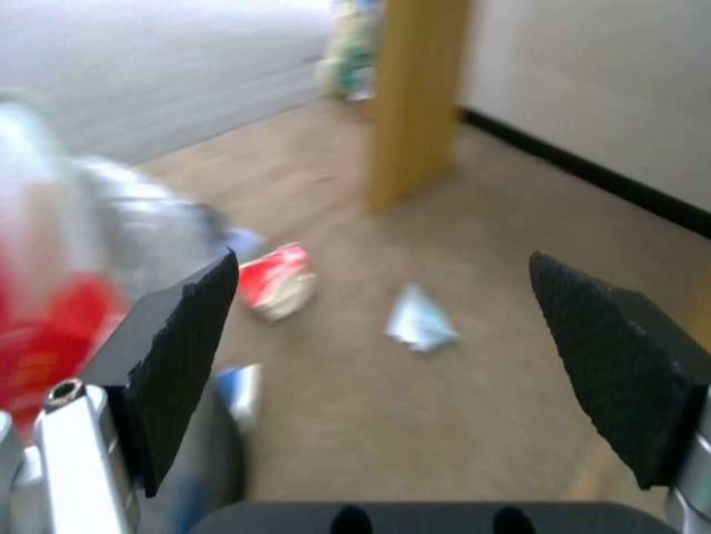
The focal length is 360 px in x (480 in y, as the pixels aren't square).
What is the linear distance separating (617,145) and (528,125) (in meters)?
0.261

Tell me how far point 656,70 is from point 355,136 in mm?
851

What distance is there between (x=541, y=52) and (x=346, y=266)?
84.1cm

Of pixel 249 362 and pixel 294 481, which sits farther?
pixel 249 362

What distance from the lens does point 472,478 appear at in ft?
1.682

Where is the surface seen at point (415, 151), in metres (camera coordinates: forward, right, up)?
(0.983, 0.164, 0.236)

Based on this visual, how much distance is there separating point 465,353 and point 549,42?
859 millimetres

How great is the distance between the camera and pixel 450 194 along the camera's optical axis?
1.024 m

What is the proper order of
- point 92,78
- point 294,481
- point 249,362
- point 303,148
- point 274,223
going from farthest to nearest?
point 92,78 > point 303,148 > point 274,223 > point 249,362 > point 294,481

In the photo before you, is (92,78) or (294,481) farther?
(92,78)

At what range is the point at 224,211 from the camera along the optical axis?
2.976 ft

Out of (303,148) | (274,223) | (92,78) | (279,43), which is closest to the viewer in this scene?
(274,223)

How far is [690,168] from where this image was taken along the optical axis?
0.943 m

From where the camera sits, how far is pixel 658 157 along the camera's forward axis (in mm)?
982

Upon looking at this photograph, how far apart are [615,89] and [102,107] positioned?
5.507ft

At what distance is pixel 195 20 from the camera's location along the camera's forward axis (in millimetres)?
2163

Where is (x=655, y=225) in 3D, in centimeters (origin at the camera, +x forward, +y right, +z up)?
(97.8, 82.5, 8.6)

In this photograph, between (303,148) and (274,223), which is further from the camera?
(303,148)

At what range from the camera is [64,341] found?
0.225 m

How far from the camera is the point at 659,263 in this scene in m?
0.864

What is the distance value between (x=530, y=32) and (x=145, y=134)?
49.49 inches

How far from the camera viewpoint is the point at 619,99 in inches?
39.70

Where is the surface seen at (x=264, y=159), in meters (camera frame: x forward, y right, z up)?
(1.092, -0.277, 0.244)
